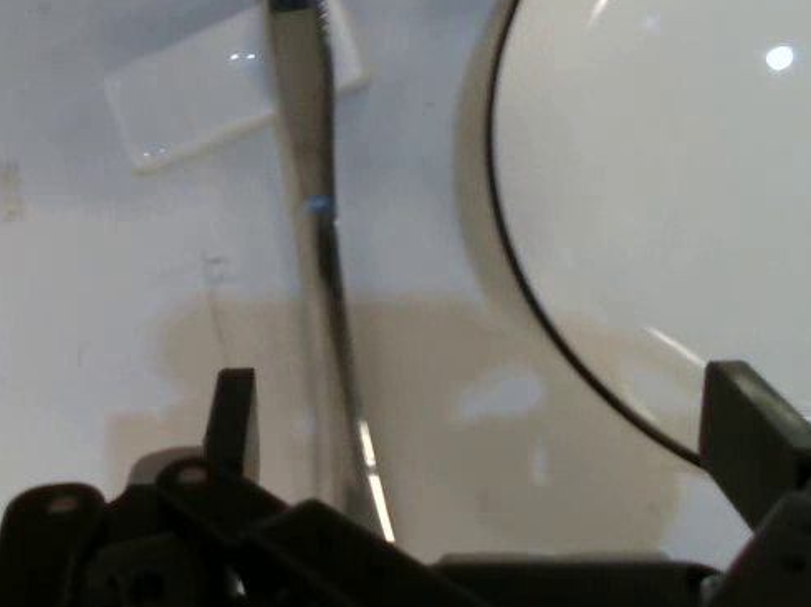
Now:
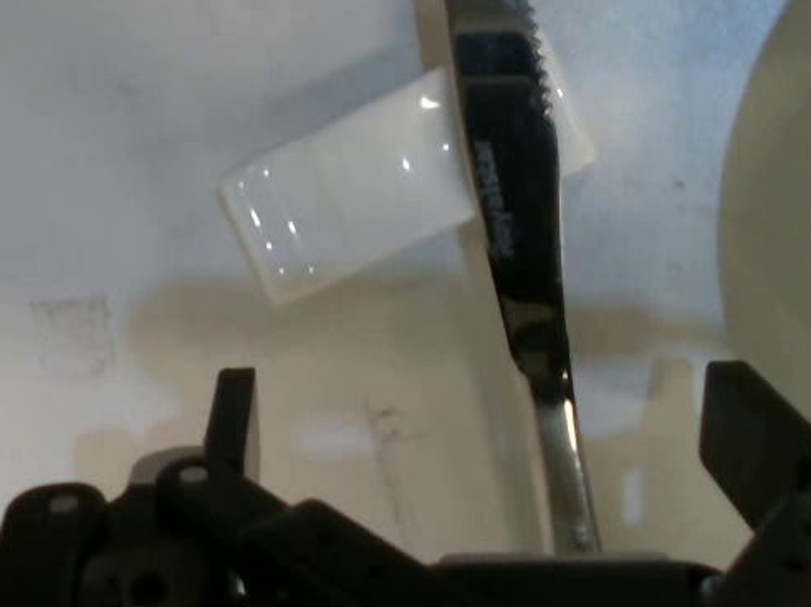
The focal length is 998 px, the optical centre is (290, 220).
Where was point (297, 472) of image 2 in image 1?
[148, 302]
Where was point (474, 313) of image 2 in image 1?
[281, 189]
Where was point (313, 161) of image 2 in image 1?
[166, 66]
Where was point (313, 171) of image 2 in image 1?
[166, 73]
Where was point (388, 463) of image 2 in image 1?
[214, 298]
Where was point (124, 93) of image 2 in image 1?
[40, 11]
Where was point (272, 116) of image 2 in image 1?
[146, 35]
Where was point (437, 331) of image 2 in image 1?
[255, 202]
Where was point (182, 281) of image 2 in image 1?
[74, 155]
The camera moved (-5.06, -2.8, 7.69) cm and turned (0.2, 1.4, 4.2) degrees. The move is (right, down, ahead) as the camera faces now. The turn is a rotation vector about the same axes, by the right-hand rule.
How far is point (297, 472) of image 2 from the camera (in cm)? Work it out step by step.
In image 1: (148, 302)
Lens distortion: small
Without the rotation = (148, 302) rotated by (-0.2, -1.4, -4.2) degrees = (130, 317)
Shift in x = 130 − 297 = -167 px
Pixels from centre = 130 − 290 = -160 px
Depth = (focal length × move right − pixels from centre × move ahead) / shift = (998 × (-5.06) − (-160) × 7.69) / (-167) = (-5049.88 − (-1230.4)) / (-167) = -3819.48 / (-167) = 22.9 cm
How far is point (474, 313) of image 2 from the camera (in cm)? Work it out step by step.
In image 1: (281, 189)
Lens distortion: small
Without the rotation = (281, 189) rotated by (-0.2, -1.4, -4.2) degrees = (255, 194)
Shift in x = 255 − 474 = -219 px
Pixels from centre = 255 − 290 = -35 px
Depth = (focal length × move right − pixels from centre × move ahead) / shift = (998 × (-5.06) − (-35) × 7.69) / (-219) = (-5049.88 − (-269.15)) / (-219) = -4780.73 / (-219) = 21.8 cm
